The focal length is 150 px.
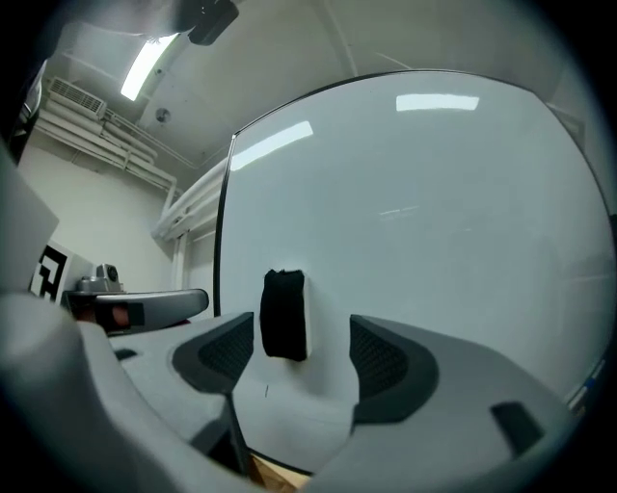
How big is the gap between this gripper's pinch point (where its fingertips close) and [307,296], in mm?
81

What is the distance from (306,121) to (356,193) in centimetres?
22.4

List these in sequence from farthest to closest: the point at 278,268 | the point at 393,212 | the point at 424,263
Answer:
the point at 278,268, the point at 393,212, the point at 424,263

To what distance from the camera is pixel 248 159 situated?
310mm

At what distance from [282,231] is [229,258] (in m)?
0.12

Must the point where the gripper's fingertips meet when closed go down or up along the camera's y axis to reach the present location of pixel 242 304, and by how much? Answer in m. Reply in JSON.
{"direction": "down", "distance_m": 0.050}

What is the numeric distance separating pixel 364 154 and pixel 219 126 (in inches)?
94.09

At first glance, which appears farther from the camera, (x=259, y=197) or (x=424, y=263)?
(x=259, y=197)

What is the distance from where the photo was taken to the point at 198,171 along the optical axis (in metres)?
1.96

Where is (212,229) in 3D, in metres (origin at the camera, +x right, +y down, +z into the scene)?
(-1.247, -0.196, 1.749)

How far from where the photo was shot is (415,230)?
0.496 ft

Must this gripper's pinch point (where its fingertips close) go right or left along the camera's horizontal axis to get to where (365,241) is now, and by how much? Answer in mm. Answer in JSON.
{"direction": "right", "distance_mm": 81}

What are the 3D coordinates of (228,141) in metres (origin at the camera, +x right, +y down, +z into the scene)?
(-1.168, -1.552, 1.760)

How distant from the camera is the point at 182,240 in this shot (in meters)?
1.73

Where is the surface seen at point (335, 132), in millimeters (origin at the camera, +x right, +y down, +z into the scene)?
(55, -207, 227)

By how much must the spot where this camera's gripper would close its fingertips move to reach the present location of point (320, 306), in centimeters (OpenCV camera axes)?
(2.6, 2.7, 7.0)

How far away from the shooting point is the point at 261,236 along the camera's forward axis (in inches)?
9.38

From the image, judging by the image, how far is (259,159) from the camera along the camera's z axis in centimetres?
29.1

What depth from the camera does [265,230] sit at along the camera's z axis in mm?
237

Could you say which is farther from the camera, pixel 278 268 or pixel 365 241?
pixel 278 268

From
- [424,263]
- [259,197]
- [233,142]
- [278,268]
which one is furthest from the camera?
[233,142]

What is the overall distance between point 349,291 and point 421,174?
186 millimetres

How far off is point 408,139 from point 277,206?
24.4 cm

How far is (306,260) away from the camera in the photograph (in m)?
0.20

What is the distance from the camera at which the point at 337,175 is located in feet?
0.68

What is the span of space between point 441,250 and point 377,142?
18.5 centimetres

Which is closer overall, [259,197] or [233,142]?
[259,197]
